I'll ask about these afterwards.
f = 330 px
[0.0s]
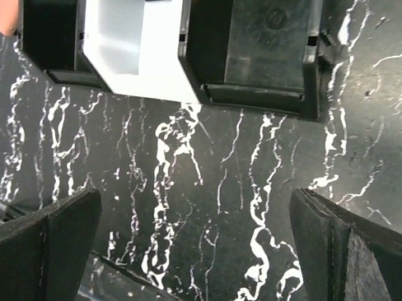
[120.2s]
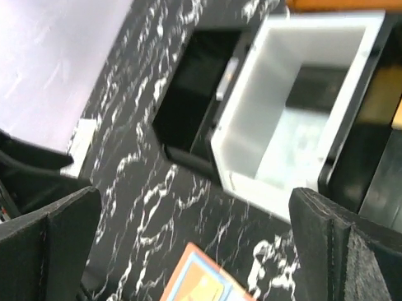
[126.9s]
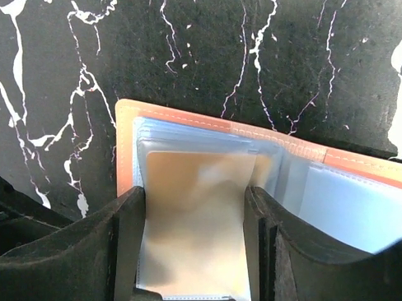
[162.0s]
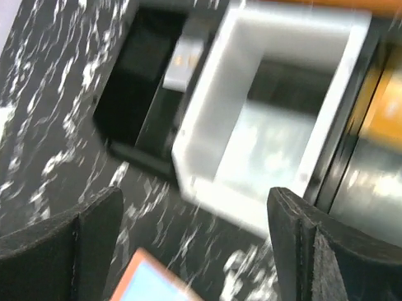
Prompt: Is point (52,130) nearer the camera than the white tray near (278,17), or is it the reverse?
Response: the white tray near (278,17)

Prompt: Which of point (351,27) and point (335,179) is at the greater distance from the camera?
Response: point (335,179)

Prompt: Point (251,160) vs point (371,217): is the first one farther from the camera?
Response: yes

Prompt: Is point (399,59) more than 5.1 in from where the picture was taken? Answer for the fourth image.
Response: yes

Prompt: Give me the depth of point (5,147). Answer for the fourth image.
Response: 22 in

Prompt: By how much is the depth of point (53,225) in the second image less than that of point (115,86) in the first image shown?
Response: 11 in

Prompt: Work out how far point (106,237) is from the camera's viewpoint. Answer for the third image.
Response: 3 in

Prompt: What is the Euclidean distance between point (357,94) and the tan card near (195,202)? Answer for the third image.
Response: 3 in

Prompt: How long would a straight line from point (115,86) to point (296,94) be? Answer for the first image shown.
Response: 8 in

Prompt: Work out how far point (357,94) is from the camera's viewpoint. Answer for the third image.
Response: 5 in

